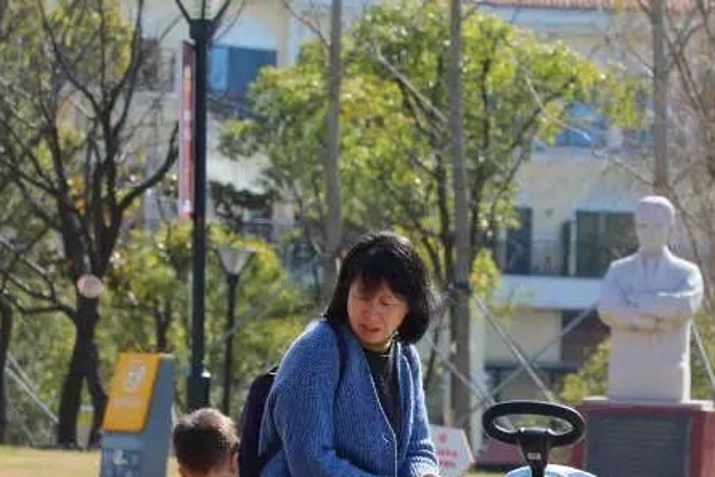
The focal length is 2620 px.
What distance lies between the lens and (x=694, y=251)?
119ft

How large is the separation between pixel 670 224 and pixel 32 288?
22919mm

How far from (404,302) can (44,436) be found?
1413 inches

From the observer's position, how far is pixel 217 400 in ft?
144

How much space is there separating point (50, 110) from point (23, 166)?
10.4 ft

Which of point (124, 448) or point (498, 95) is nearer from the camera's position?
point (124, 448)

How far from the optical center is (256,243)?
149 ft

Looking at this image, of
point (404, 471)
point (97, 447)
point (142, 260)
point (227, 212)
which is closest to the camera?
point (404, 471)

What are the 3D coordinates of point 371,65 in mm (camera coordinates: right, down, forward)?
(238, -2819, 42669)

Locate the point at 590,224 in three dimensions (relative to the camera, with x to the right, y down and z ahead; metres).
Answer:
(5.13, -0.32, 57.53)

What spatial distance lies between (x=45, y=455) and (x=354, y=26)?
1604cm

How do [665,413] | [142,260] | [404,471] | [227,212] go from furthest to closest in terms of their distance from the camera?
1. [227,212]
2. [142,260]
3. [665,413]
4. [404,471]

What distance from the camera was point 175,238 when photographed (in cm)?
4234

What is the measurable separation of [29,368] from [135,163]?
6.30m

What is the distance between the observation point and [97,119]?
37165 mm

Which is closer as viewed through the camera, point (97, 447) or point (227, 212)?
point (97, 447)

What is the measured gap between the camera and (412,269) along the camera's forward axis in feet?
24.0

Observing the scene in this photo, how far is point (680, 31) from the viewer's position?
1247 inches

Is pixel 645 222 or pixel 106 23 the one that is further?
pixel 106 23

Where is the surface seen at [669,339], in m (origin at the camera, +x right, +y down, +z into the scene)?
(2.38, 0.77, 19.90)

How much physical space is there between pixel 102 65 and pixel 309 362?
30.4 m

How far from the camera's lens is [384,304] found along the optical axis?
727cm

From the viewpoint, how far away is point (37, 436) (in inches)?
1699
